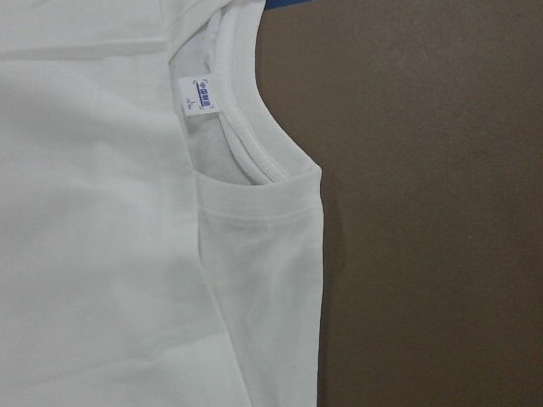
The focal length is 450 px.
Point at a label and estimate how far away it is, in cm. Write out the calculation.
Pixel: (197, 89)
Edge pixels: (182, 98), (214, 93)
Size in pixels = √((214 - 182)² + (98 - 93)²) = 32 px
Physical size ≈ 2.4 cm
Distance = focal length × physical size / size in pixels = 450 × 2.4 / 32 = 33.8 cm
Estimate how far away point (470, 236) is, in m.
0.253
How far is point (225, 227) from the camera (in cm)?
27.7
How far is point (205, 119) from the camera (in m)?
0.304
